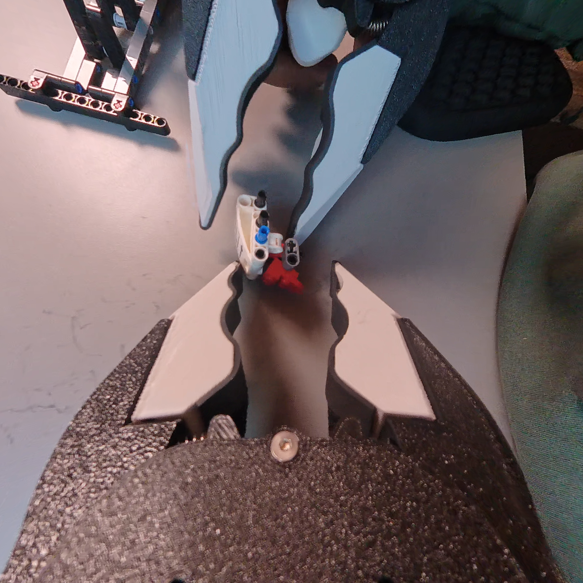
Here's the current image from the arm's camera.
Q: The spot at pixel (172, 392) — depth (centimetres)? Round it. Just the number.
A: 7
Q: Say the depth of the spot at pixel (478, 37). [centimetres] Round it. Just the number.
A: 21
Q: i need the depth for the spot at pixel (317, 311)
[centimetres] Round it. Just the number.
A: 15
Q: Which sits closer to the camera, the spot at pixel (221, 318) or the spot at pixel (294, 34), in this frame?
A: spot at pixel (221, 318)
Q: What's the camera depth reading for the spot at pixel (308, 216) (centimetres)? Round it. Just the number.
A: 13
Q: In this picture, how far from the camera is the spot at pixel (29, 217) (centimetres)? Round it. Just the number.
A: 14
